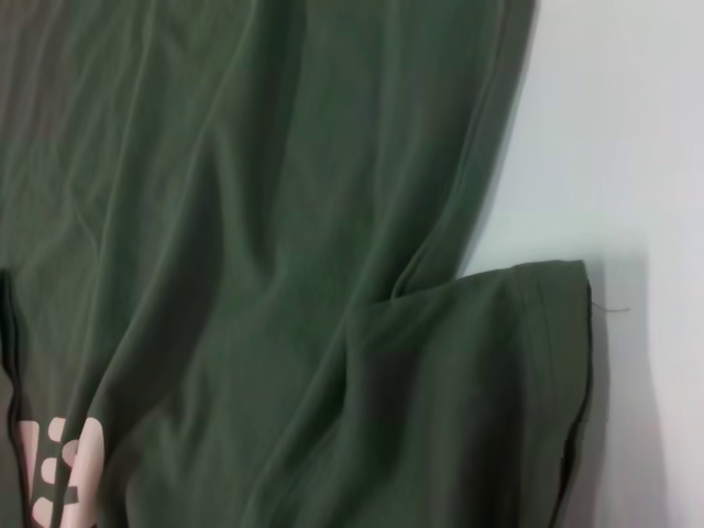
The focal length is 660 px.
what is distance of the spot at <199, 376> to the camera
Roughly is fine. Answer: 0.28 m
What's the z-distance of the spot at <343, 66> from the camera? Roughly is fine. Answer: 0.28 m
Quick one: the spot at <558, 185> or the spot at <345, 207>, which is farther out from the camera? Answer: the spot at <345, 207>
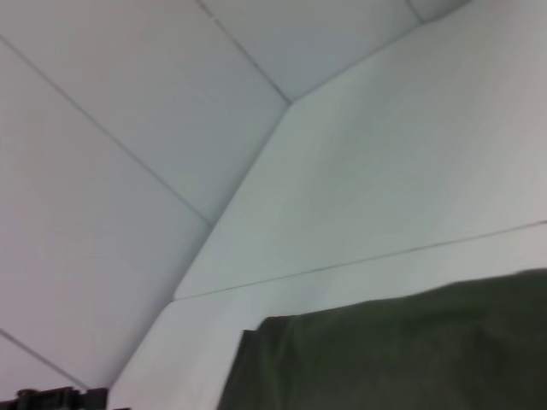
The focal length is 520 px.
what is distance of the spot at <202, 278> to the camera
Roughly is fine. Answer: 0.93 m
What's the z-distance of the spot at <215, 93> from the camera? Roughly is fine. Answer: 1.15 m
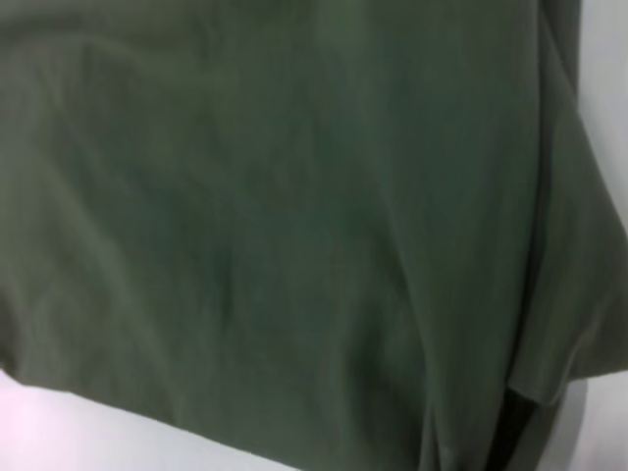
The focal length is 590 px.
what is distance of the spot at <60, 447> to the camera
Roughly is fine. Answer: 0.32 m
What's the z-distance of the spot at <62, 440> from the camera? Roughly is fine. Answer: 0.32 m
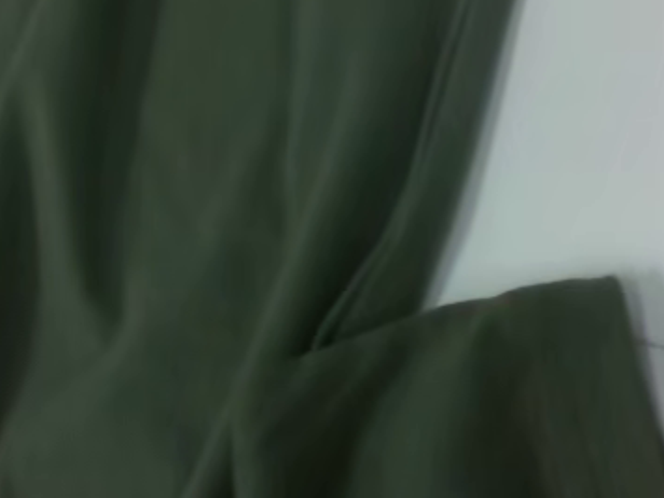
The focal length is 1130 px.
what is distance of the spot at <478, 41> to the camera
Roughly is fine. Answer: 0.25 m
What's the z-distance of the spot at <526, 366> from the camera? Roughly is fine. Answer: 0.21 m
